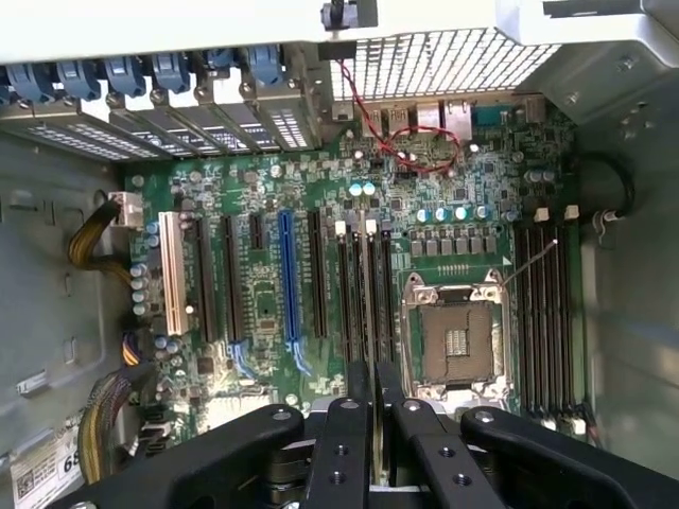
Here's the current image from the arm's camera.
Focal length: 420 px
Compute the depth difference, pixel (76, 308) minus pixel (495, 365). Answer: -4.7 cm
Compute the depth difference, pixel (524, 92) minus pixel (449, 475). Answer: 18.7 cm
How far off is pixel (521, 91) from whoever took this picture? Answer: 26.1 cm
